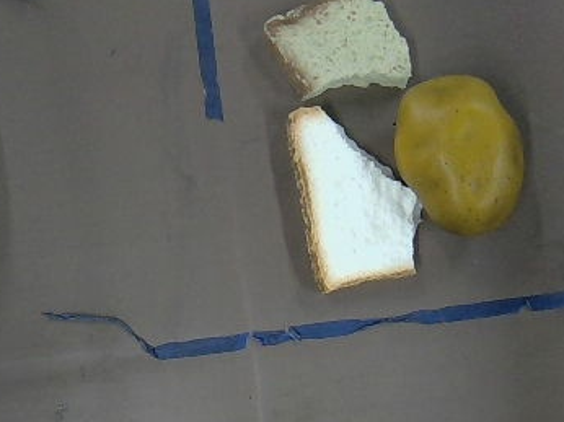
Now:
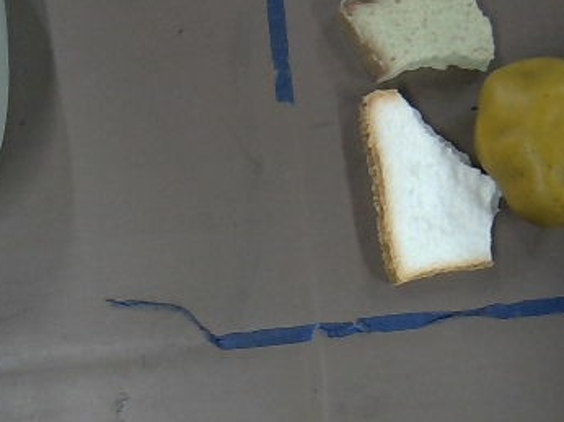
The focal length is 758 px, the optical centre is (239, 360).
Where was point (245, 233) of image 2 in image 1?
[178, 246]
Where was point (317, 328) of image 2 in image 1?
[250, 336]
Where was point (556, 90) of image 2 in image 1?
[467, 106]
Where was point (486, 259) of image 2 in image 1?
[409, 268]
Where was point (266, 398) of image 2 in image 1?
[203, 406]
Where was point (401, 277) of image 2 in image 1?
[329, 286]
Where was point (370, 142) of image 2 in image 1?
[296, 157]
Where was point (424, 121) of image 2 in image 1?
[347, 136]
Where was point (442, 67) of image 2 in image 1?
[363, 85]
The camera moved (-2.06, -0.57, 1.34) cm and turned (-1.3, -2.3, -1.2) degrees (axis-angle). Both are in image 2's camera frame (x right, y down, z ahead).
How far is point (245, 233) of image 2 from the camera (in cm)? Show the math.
In image 1: (178, 246)
Lens distortion: small
Without the rotation = (178, 246) rotated by (1.3, 2.3, 1.2) degrees = (211, 228)
Shift in x = 211 - 245 = -34 px
Pixels from centre = 211 - 239 = -28 px
Depth = (focal length * move right - pixels from centre * move ahead) / shift = (758 * (-2.06) - (-28) * 1.34) / (-34) = (-1561.48 - (-37.52)) / (-34) = -1523.96 / (-34) = 44.8 cm
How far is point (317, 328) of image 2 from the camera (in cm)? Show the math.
In image 1: (250, 336)
Lens distortion: small
Without the rotation = (250, 336) rotated by (1.3, 2.3, 1.2) degrees = (281, 319)
Shift in x = 281 - 317 = -36 px
Pixels from centre = 281 - 239 = 42 px
Depth = (focal length * move right - pixels from centre * move ahead) / shift = (758 * (-2.06) - 42 * 1.34) / (-36) = (-1561.48 - 56.28) / (-36) = -1617.76 / (-36) = 44.9 cm
